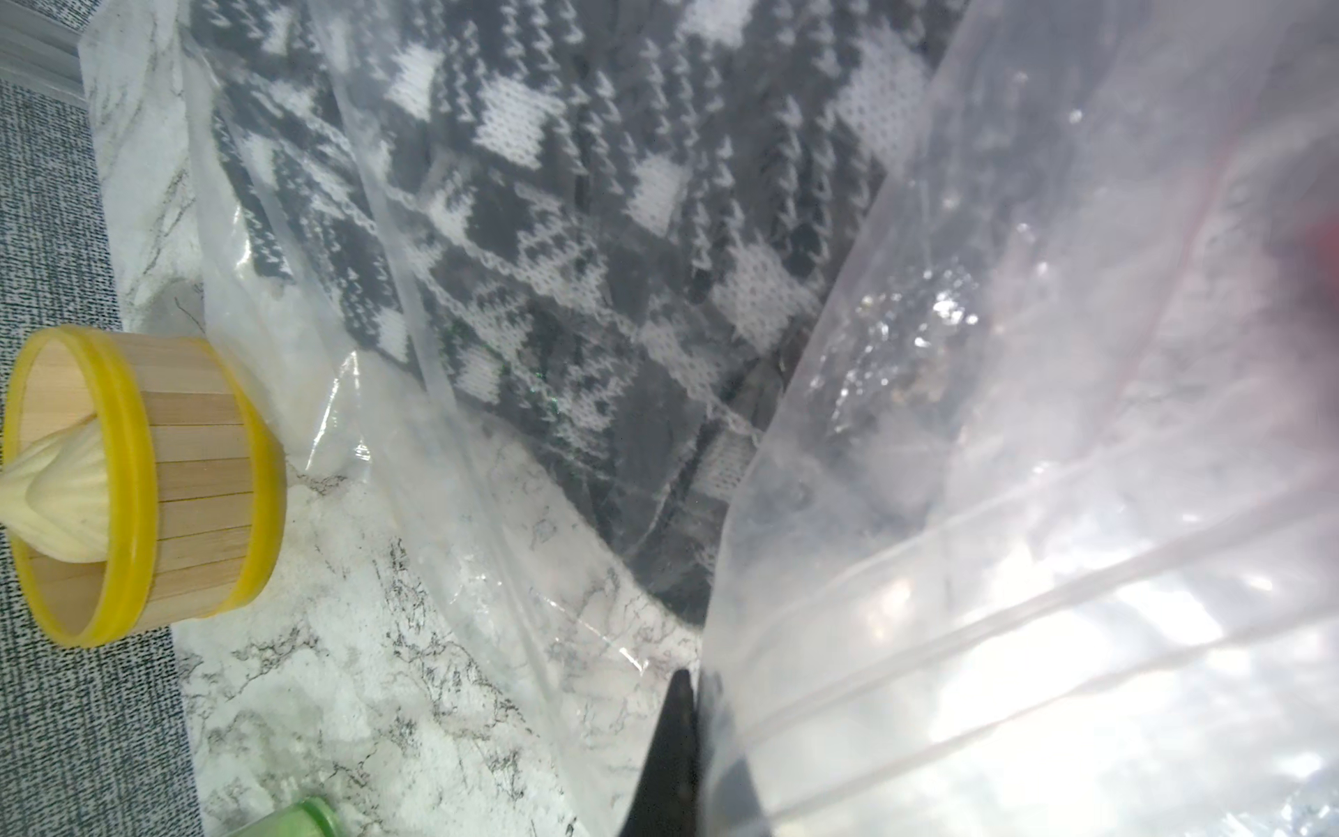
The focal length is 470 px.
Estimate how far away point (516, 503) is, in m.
0.196
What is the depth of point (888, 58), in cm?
10.0
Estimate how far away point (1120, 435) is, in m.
0.114
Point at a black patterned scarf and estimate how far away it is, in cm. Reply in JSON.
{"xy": [578, 218], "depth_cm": 13.7}
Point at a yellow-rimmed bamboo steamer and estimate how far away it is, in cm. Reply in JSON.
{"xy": [144, 485], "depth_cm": 21.9}
